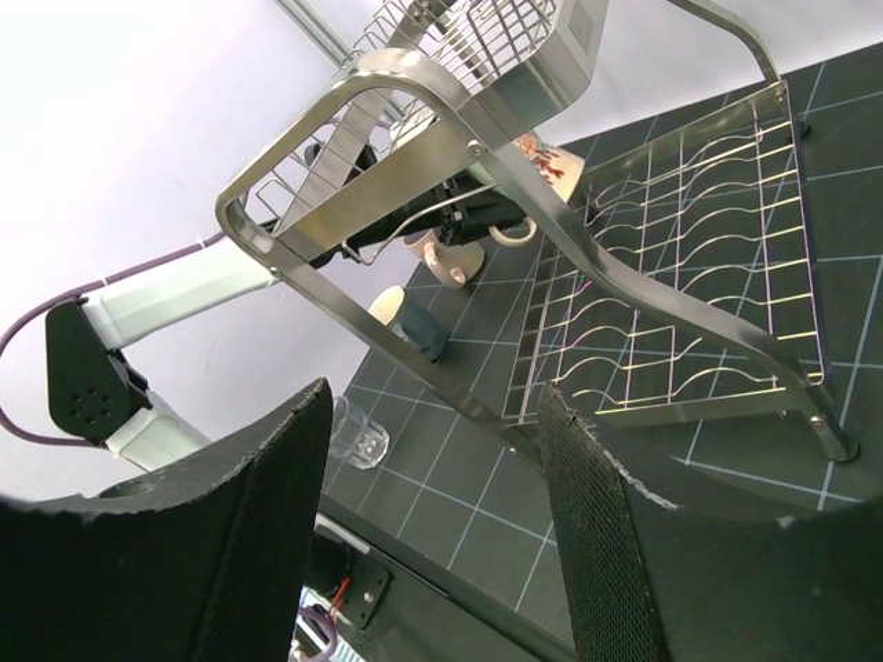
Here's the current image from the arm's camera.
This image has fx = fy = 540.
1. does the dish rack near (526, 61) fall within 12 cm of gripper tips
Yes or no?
no
